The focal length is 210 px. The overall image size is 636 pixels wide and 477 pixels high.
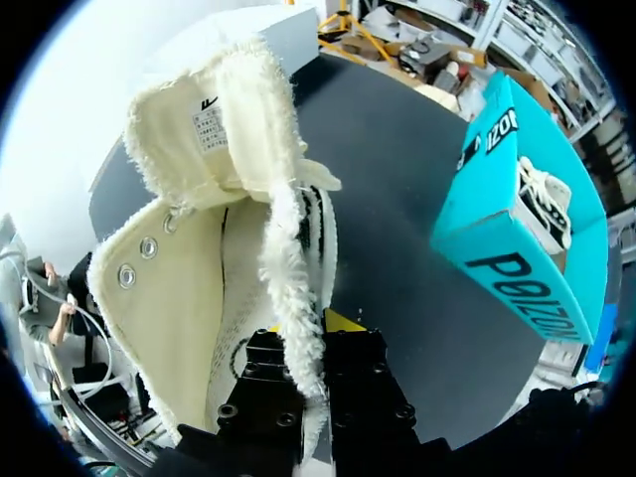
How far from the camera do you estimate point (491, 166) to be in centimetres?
15.5

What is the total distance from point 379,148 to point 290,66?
0.259 m

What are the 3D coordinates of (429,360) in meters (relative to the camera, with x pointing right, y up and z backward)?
(0.155, -0.175, -0.226)

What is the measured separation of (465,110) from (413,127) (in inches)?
45.13

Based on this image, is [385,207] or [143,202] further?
[143,202]

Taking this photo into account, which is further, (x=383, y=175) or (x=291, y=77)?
(x=291, y=77)

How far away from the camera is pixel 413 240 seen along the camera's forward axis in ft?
0.865

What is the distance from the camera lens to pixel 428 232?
265 millimetres

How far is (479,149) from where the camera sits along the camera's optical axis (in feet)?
0.669

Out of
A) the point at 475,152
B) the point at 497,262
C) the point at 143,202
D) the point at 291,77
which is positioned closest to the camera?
the point at 497,262

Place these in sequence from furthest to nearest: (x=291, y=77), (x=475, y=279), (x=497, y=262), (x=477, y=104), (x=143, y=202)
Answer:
(x=477, y=104), (x=291, y=77), (x=143, y=202), (x=475, y=279), (x=497, y=262)

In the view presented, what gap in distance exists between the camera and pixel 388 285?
0.254 meters

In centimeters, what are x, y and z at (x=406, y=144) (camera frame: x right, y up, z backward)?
(14.1, 14.6, -29.5)

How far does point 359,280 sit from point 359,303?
0.096 feet

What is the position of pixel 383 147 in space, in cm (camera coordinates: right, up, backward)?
(9.9, 13.6, -29.6)

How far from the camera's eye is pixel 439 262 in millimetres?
255

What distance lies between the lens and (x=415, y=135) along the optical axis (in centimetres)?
29.8

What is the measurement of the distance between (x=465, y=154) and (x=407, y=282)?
0.224m

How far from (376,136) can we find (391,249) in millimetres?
180

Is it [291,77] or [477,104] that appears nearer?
[291,77]

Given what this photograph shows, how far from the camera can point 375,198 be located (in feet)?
0.916

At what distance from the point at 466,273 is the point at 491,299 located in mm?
72

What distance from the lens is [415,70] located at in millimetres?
1037
